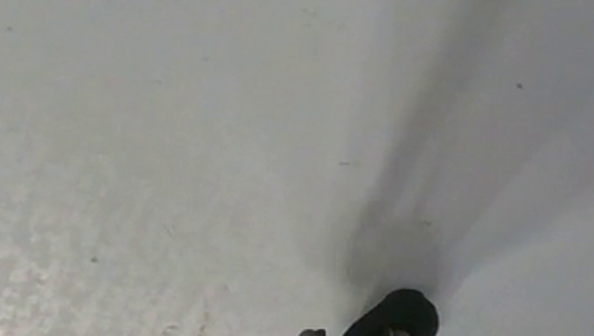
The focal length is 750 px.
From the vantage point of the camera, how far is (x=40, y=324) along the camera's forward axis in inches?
6.44

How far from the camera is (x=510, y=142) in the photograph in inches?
5.30

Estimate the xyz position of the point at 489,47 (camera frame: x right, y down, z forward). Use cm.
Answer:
(3.2, -2.0, 12.6)

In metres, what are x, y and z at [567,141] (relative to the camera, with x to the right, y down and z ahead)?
(0.049, -0.005, 0.134)

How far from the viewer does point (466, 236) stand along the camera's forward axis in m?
0.145

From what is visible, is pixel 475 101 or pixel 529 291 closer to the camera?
pixel 475 101

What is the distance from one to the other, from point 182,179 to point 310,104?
0.029 metres

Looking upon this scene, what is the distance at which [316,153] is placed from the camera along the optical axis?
0.139 metres

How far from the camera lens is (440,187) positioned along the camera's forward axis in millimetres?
140

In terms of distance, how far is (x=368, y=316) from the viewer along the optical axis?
0.156m

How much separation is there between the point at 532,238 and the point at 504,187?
1.4 centimetres

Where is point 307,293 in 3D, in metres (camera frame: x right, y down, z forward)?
(0.002, 0.026, 0.155)

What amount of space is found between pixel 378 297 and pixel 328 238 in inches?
0.72

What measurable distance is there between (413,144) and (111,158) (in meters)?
0.056

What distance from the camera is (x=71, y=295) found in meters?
0.159

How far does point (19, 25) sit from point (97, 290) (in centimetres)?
5.6

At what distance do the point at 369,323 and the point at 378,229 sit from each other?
0.023 metres

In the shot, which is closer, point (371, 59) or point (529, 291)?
point (371, 59)

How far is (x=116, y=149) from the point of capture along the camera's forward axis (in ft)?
0.462

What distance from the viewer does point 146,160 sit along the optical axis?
14.1 centimetres
